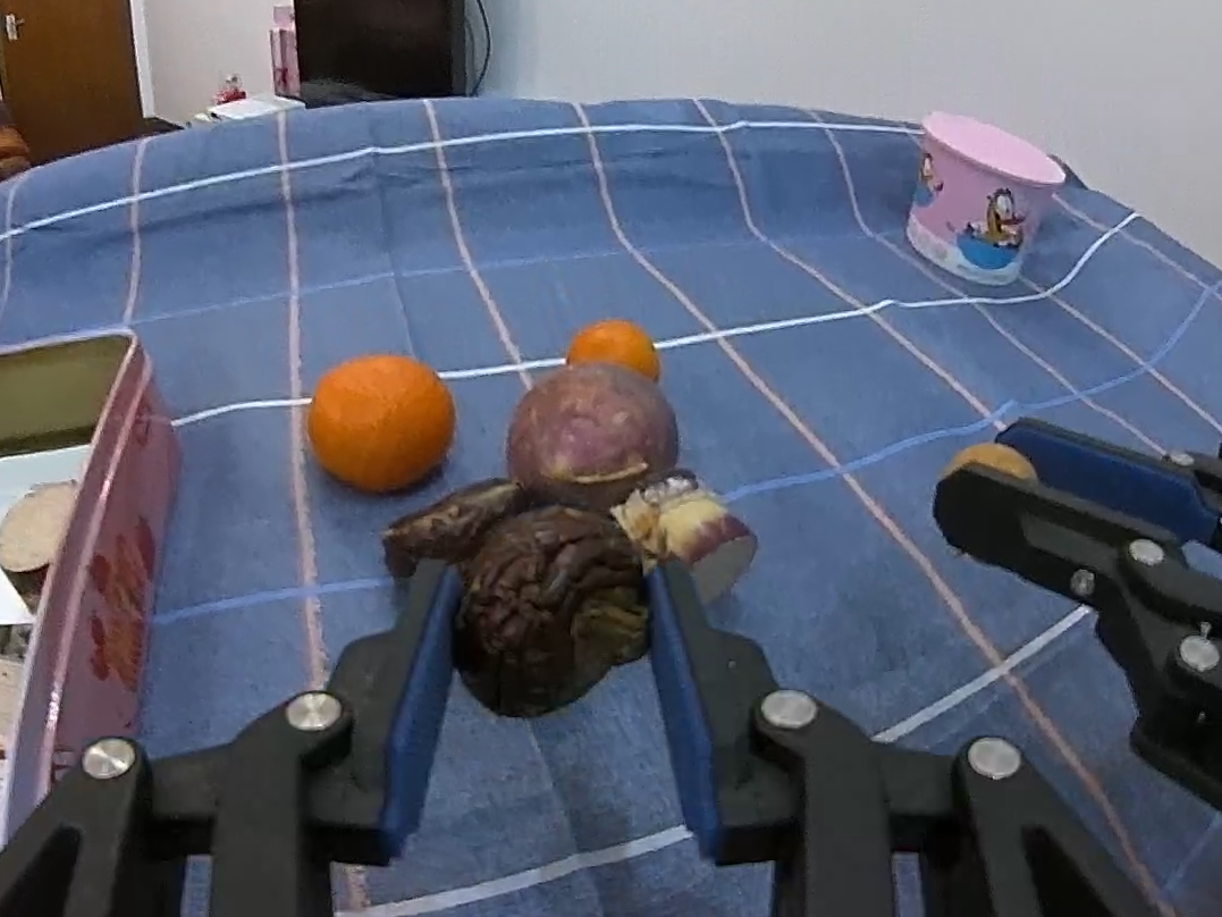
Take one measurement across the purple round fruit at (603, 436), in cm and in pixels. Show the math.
Real size ≈ 4.7 cm
Edges: (510, 425), (679, 446)
Size in pixels = √((679 − 510)² + (446 − 425)²) = 170 px
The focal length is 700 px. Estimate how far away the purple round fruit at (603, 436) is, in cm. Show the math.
Depth = focal length × real size ÷ size in pixels = 700 × 4.7 ÷ 170 = 19.4 cm
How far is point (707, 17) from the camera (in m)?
1.137
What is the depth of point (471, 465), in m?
0.224
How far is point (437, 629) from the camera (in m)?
0.098
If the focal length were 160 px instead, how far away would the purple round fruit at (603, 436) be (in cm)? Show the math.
Depth = focal length × real size ÷ size in pixels = 160 × 4.7 ÷ 170 = 4.4 cm
